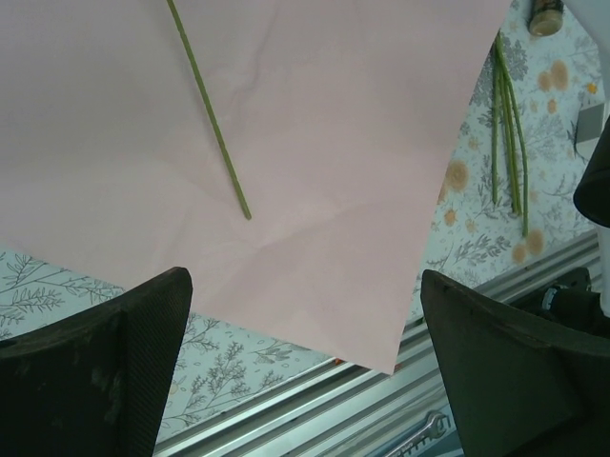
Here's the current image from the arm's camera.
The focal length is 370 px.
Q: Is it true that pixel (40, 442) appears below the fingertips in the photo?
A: yes
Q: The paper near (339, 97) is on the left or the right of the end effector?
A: right
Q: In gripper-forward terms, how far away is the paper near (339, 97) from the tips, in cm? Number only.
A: 28.2
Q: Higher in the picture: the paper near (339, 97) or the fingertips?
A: the paper near (339, 97)
